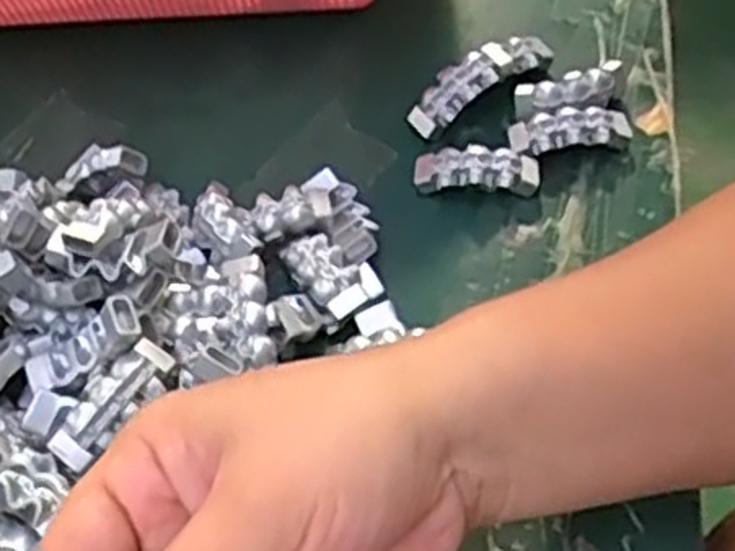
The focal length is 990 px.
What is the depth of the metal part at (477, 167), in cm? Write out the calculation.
Edges: (413, 168), (539, 171)
Physical size ≈ 5.1 cm
Apparent size = sqrt((539 - 413)^2 + (171 - 168)^2) = 126 px
Depth = focal length * physical size / apparent size = 990 * 5.1 / 126 = 40.1 cm
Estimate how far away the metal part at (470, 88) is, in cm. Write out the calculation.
Edges: (407, 121), (542, 41)
Physical size ≈ 6.7 cm
Apparent size = sqrt((542 - 407)^2 + (121 - 41)^2) = 157 px
Depth = focal length * physical size / apparent size = 990 * 6.7 / 157 = 42.2 cm
